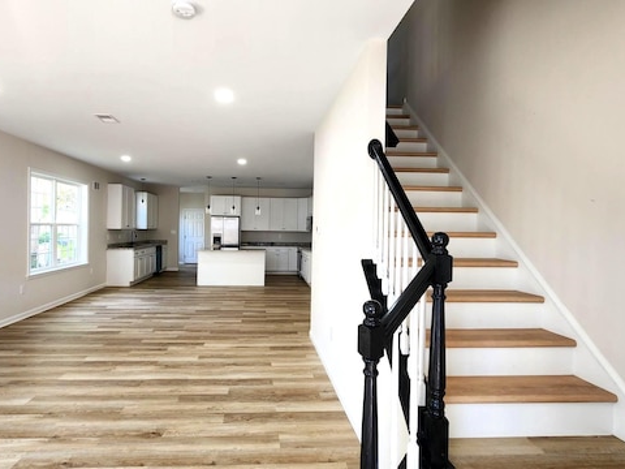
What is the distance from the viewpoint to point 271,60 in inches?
91.3

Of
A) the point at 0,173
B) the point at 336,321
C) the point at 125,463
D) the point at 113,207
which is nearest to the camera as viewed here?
the point at 125,463

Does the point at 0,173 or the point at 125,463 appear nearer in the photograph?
the point at 125,463

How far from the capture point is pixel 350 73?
8.30ft

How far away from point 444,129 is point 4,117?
4.77 metres

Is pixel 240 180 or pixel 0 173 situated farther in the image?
pixel 240 180

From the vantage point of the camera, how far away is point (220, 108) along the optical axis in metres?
3.21

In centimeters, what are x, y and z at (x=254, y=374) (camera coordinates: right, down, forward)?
(-55, 127, 297)

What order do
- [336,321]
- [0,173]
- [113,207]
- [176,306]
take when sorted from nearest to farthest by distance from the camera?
[336,321]
[0,173]
[176,306]
[113,207]

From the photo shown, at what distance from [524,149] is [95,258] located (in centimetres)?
706

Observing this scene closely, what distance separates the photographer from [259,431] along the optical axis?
84.0 inches

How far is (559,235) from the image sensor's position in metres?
2.28

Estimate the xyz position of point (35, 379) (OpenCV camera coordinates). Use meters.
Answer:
(-2.38, 1.24, 2.57)

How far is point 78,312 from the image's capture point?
4680 millimetres

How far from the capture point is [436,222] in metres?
2.94

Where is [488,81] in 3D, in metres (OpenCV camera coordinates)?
(1.44, -1.28, 2.96)

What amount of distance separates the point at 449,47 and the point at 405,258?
293 centimetres

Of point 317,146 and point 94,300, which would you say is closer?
point 317,146

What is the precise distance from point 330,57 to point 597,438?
2642 millimetres

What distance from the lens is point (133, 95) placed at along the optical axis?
2843 mm

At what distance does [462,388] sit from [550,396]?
414 mm

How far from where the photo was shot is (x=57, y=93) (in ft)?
8.90

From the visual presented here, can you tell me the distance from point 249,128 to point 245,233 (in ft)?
19.6
